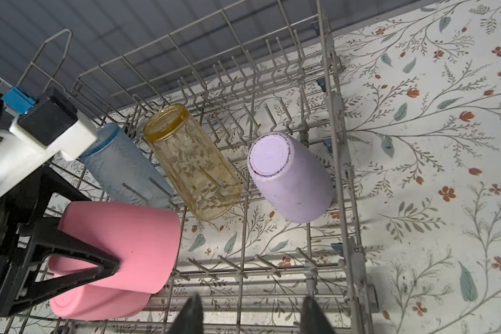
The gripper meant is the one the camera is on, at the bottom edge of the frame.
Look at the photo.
The lavender cup: how far in front of the fingers, along the direction the hand points in inches? Leave out the unit. 7.0
In this wrist-cam shot, is the lavender cup right of the fingers? True or false? True.
